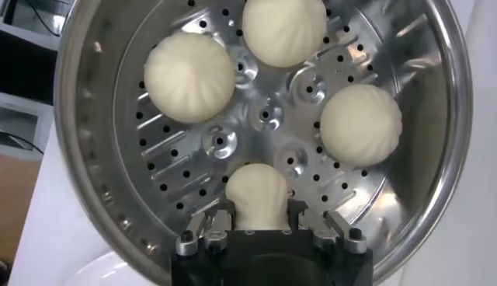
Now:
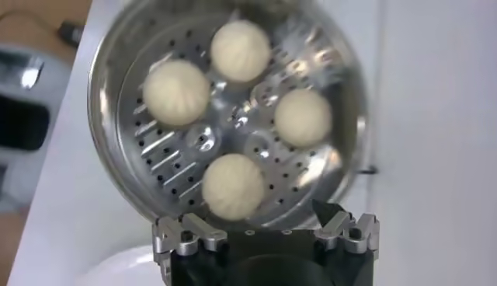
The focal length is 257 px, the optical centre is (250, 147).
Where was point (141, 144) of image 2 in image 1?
[143, 144]
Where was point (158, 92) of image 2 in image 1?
[163, 75]
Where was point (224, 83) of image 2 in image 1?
[256, 68]
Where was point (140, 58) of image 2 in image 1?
[146, 24]
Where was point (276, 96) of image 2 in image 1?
[327, 90]
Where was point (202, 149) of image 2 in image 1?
[218, 156]
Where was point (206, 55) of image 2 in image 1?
[237, 24]
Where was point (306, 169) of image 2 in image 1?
[353, 192]
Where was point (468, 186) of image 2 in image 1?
out of view
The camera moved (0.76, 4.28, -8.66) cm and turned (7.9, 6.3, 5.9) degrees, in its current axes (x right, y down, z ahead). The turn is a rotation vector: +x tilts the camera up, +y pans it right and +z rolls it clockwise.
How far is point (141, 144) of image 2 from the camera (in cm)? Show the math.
In image 1: (143, 144)
Lens distortion: small
Corrected for the turn = (143, 144) rotated by (-7.9, -6.3, -5.9) degrees = (109, 194)
Disparity in y = 194 − 144 = 50 px
Pixels from centre = 194 − 147 = 47 px
Depth = (focal length × move down − pixels from centre × move ahead) ÷ disparity = (257 × 4.28 − 47 × (-8.66)) ÷ 50 = (1099.96 − (-407.02)) ÷ 50 = 1506.98 ÷ 50 = 30.1 cm
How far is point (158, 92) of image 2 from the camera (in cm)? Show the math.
In image 1: (163, 75)
Lens distortion: small
Corrected for the turn = (163, 75) rotated by (-7.9, -6.3, -5.9) degrees = (128, 120)
Disparity in x = 128 − 158 = -30 px
Pixels from centre = 128 − 250 = -122 px
Depth = (focal length × move right − pixels from centre × move ahead) ÷ disparity = (257 × 0.76 − (-122) × (-8.66)) ÷ (-30) = (195.32 − 1056.52) ÷ (-30) = -861.2 ÷ (-30) = 28.7 cm
